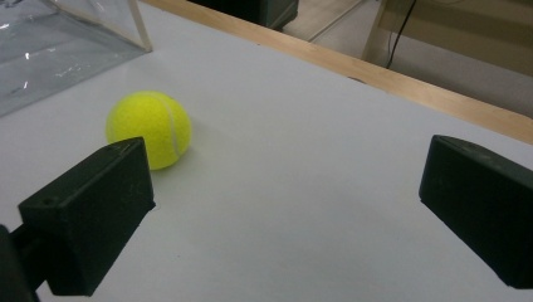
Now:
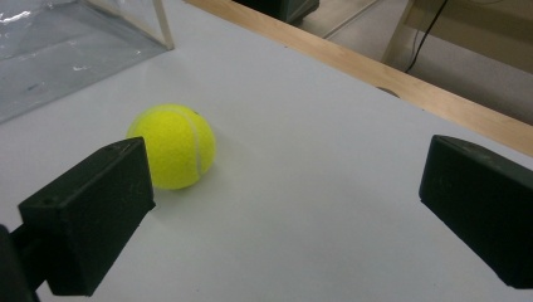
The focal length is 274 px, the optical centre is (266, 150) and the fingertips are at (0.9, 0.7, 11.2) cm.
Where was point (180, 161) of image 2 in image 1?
[157, 139]
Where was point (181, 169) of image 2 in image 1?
[158, 146]
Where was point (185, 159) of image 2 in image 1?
[162, 137]
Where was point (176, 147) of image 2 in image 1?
[153, 126]
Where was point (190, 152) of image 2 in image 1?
[166, 131]
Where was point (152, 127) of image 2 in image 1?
[130, 109]
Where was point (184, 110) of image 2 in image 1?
[159, 94]
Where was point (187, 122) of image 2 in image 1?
[163, 104]
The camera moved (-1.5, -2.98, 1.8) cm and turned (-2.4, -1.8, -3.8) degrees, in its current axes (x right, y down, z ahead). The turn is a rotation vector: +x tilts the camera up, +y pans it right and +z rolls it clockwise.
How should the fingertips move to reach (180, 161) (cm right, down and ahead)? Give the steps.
In image 1: (157, 139)
Lens distortion: small
Without the rotation = (157, 139) rotated by (2.4, 1.8, 3.8) degrees = (168, 121)
Disparity in y = 121 - 161 = -40 px
Pixels from centre = 121 - 150 = -29 px
Depth = (focal length * move down - pixels from centre * move ahead) / disparity = (274 * (-2.98) - (-29) * 1.8) / (-40) = (-816.52 - (-52.2)) / (-40) = -764.32 / (-40) = 19.1 cm
Right of the camera = (x - centre x) * depth / focal length = (180 - 266) * 19.1 / 274 = -6.0 cm
Down from the camera = (y - centre y) * depth / focal length = (161 - 150) * 19.1 / 274 = 0.8 cm
From the fingertips = (right, down, depth) - fingertips = (-6.0, 0.8, 19.1) - (0.9, 0.7, 11.2) = (-6.9, 0.1, 7.9) cm
Between the fingers? no
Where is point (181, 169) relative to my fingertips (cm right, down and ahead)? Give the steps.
In image 1: (158, 146)
Lens distortion: small
Without the rotation = (158, 146) rotated by (2.4, 1.8, 3.8) degrees = (168, 128)
Disparity in y = 128 - 169 = -41 px
Pixels from centre = 128 - 150 = -22 px
Depth = (focal length * move down - pixels from centre * move ahead) / disparity = (274 * (-2.98) - (-22) * 1.8) / (-41) = (-816.52 - (-39.6)) / (-41) = -776.92 / (-41) = 18.9 cm
Right of the camera = (x - centre x) * depth / focal length = (181 - 266) * 18.9 / 274 = -5.9 cm
Down from the camera = (y - centre y) * depth / focal length = (169 - 150) * 18.9 / 274 = 1.3 cm
From the fingertips = (right, down, depth) - fingertips = (-5.9, 1.3, 18.9) - (0.9, 0.7, 11.2) = (-6.8, 0.6, 7.7) cm
Between the fingers? no
